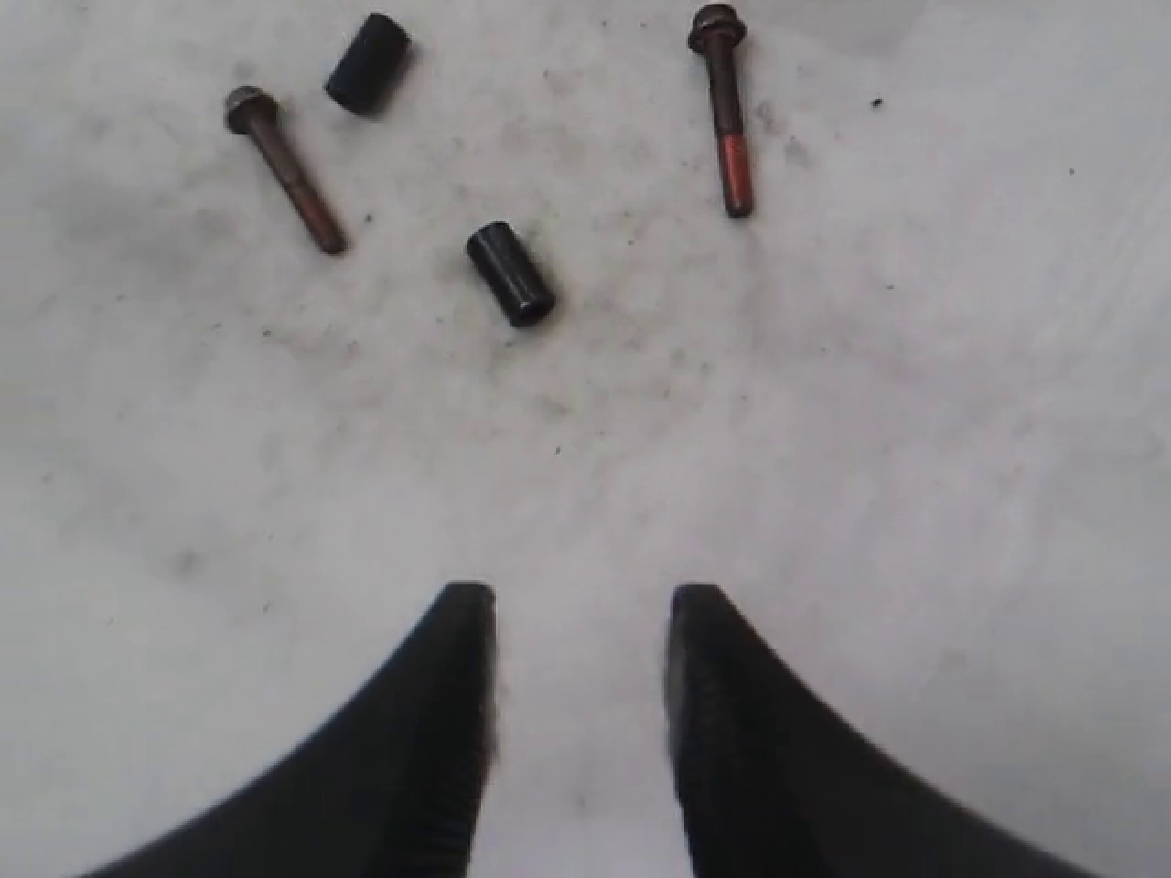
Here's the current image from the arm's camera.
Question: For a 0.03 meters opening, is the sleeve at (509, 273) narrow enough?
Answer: Yes

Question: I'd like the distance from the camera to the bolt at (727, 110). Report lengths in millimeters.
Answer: 309 millimeters

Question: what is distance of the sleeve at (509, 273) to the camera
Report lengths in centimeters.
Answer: 30.2 centimeters

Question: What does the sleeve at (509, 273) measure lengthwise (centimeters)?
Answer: 3.8 centimeters

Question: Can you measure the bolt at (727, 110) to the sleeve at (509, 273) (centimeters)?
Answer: 9.4 centimeters

